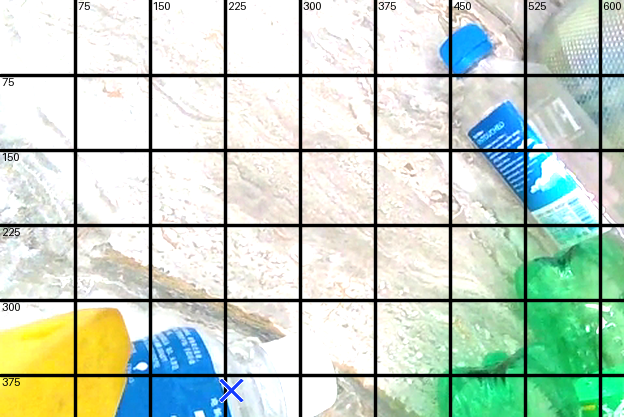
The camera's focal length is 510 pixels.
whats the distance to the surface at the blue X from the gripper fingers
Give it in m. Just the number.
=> 0.091
